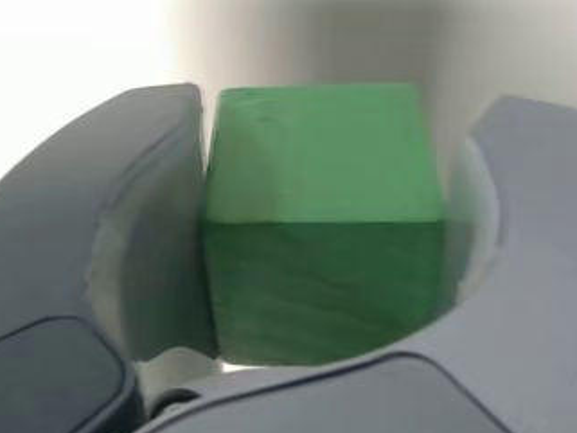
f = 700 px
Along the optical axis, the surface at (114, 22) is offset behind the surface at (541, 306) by 145 millimeters.
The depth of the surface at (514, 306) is 70 millimeters.
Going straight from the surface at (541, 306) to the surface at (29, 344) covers 51 millimeters.
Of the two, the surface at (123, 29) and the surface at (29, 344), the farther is the surface at (123, 29).
